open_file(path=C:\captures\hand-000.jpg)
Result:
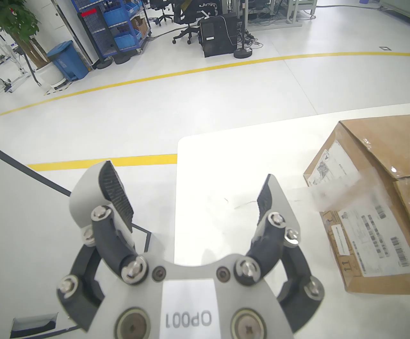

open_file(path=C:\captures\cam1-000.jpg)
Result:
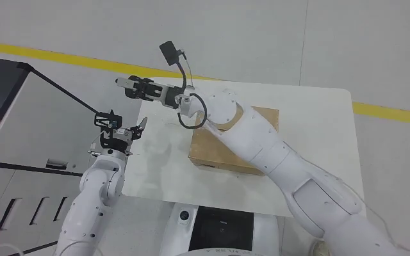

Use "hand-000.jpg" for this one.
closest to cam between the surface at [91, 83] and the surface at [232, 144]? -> surface at [232, 144]
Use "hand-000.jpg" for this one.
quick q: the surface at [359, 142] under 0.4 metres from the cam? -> Yes
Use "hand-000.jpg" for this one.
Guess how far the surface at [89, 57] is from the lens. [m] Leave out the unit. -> 2.54
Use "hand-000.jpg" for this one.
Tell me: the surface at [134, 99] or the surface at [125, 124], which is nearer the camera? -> surface at [125, 124]
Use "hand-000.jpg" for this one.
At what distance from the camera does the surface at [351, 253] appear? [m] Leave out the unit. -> 0.23
